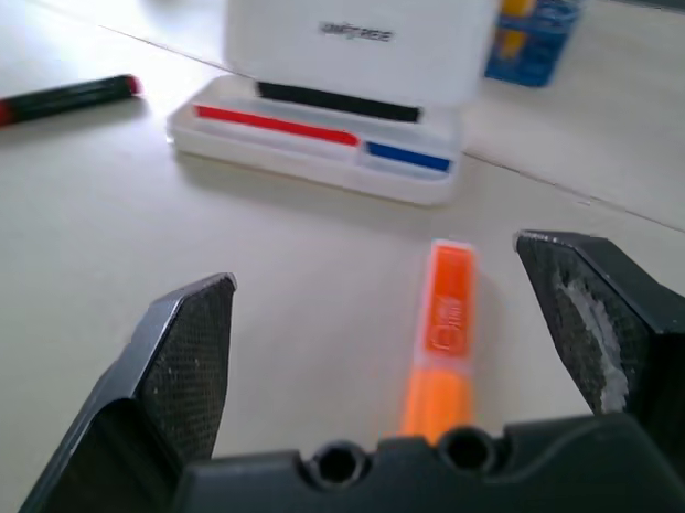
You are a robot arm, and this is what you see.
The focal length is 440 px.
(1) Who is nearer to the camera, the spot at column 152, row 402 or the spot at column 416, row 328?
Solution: The spot at column 152, row 402.
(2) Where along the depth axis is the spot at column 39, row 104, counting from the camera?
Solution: 31.6 cm.
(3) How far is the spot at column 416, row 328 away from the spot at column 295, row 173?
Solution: 12.6 cm.
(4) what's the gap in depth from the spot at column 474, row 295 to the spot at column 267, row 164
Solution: 4.5 cm.
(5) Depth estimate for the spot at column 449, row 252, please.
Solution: 22.6 cm.
